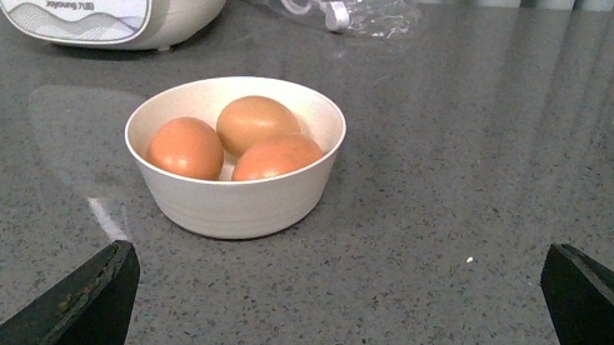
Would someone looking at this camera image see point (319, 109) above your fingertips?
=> Yes.
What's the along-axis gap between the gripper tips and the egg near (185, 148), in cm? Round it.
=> 15 centimeters.
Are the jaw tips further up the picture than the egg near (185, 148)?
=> No.
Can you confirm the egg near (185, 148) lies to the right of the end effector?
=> No.
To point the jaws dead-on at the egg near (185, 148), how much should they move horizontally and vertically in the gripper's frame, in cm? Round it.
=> 6 centimeters to the left, 6 centimeters down.
